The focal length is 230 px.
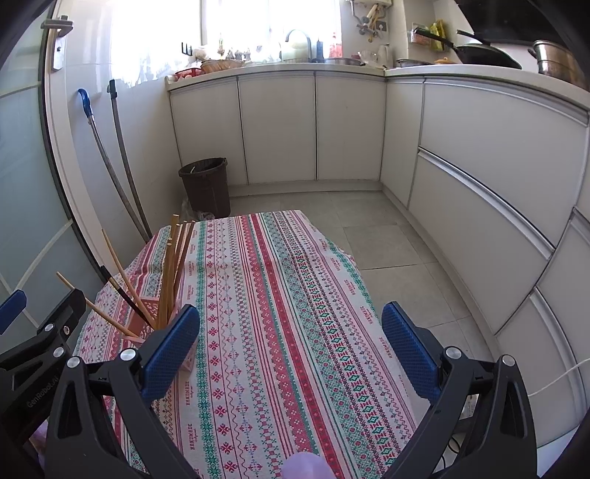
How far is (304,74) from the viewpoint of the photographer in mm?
929

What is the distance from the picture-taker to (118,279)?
451 mm

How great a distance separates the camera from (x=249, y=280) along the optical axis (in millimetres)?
444

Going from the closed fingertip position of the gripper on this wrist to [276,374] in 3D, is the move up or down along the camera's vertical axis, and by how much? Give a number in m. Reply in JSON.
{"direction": "down", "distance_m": 0.153}

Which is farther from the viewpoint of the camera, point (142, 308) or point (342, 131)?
point (342, 131)

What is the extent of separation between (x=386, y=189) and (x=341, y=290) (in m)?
1.065

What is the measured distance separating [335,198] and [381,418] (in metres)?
1.208

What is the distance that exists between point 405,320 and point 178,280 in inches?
10.50

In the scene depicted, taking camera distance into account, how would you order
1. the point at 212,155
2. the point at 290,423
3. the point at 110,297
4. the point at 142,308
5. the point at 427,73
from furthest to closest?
the point at 212,155
the point at 427,73
the point at 110,297
the point at 142,308
the point at 290,423

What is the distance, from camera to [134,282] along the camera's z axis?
0.443 meters

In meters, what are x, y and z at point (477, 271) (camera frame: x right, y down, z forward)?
(0.592, 0.088, 0.538)

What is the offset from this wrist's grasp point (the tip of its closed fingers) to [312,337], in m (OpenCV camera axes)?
(0.033, 0.113, 0.210)

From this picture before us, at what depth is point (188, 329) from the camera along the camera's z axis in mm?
94

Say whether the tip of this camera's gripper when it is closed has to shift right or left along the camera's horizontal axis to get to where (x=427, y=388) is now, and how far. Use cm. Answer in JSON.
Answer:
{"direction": "right", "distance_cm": 4.9}

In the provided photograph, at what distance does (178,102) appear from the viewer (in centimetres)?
96.3

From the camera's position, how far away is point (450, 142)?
595 millimetres

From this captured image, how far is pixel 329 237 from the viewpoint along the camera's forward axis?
100.5 cm

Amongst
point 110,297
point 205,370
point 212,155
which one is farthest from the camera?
point 212,155

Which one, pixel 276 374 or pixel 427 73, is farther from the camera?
pixel 427 73

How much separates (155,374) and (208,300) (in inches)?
14.50

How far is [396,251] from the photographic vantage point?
2.940 feet

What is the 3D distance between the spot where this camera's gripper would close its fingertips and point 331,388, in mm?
222

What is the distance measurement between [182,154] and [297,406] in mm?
1341

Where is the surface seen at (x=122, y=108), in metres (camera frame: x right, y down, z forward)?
(-0.662, -0.527, 0.583)

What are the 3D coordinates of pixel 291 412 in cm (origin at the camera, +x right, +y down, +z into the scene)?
(0.0, 22.3, 24.1)

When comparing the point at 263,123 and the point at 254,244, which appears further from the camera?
the point at 263,123

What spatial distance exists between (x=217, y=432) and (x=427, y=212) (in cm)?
99.3
